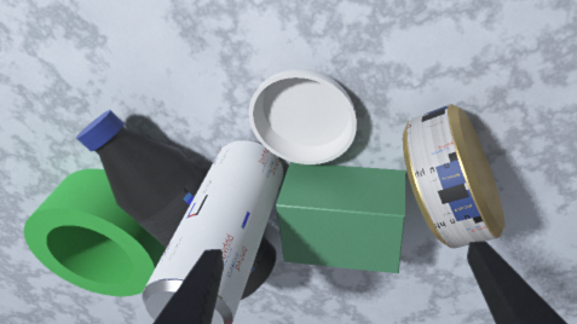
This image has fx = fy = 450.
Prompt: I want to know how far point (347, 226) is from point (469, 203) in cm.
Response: 10.1 cm

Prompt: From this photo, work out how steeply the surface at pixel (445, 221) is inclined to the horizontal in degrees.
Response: 7 deg

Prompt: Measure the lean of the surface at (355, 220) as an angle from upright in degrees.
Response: 90 deg

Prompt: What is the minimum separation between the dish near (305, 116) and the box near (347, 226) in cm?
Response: 1.1 cm

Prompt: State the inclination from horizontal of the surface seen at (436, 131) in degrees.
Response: 79 deg

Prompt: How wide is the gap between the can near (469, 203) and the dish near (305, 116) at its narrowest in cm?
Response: 3.4 cm

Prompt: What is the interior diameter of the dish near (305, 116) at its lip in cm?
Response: 6.9 cm

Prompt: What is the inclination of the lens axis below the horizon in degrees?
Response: 48 deg

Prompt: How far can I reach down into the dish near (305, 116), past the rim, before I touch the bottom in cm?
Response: 1.3 cm

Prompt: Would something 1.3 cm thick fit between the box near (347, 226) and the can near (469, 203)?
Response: Yes

